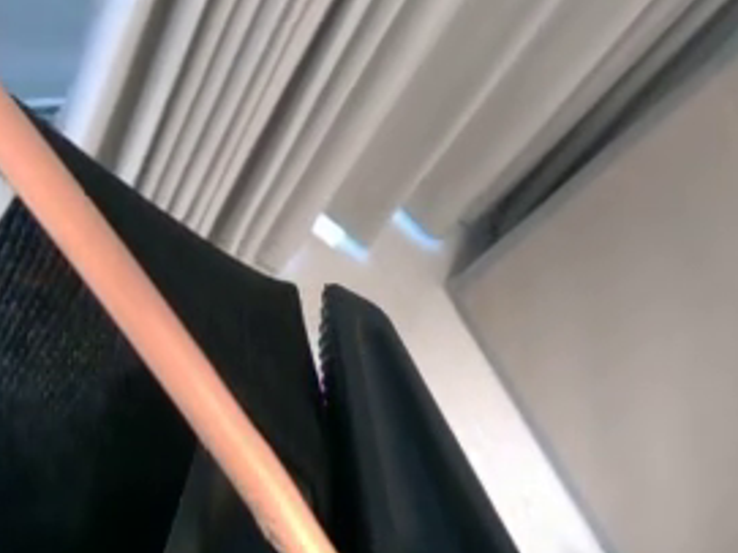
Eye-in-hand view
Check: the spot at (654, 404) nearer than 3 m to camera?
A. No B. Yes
B
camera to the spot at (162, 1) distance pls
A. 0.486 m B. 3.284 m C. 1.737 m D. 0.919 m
D
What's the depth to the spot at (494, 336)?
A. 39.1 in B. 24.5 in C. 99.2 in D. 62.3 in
D
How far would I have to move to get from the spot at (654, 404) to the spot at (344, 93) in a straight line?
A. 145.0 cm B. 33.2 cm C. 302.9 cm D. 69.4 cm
D
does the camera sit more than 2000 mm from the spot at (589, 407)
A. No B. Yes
A
